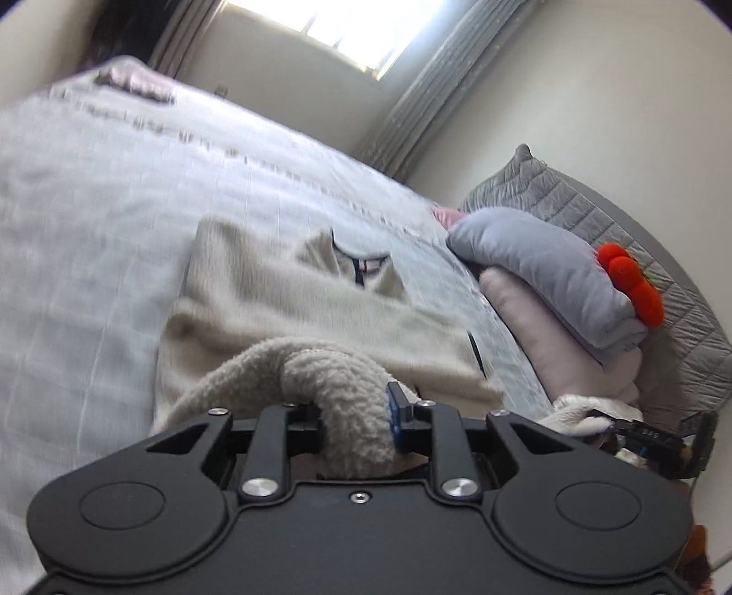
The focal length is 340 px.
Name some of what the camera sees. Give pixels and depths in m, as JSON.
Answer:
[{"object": "grey pillow", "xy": [540, 266], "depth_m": 0.881}, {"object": "cream fleece garment", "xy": [284, 293], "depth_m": 0.411}, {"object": "pale blue quilted bedspread", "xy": [92, 206], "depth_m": 0.351}, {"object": "pink pillow", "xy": [531, 321], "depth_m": 0.893}, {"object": "small folded purple-grey cloth", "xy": [135, 80], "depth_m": 0.732}]

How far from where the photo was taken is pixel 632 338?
2.673 ft

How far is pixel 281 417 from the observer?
93mm

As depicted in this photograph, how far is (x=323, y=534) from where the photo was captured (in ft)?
0.159

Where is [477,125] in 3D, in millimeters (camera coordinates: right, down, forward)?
(882, -1353, 2137)

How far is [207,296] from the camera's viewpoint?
0.329m

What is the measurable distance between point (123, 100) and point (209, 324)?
0.869 metres

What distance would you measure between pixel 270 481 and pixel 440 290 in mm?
841

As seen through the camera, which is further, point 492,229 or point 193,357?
point 492,229

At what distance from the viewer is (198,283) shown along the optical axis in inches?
13.24

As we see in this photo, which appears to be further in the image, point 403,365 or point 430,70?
point 430,70

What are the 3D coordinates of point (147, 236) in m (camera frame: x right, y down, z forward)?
(-0.285, -0.098, 0.387)

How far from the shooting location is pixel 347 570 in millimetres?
41

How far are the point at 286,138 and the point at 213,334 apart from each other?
3.734 ft

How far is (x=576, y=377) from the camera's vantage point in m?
0.740

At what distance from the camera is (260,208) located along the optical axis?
633 mm

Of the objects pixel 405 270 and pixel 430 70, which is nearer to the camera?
pixel 405 270

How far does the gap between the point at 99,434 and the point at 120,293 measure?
16.7 cm
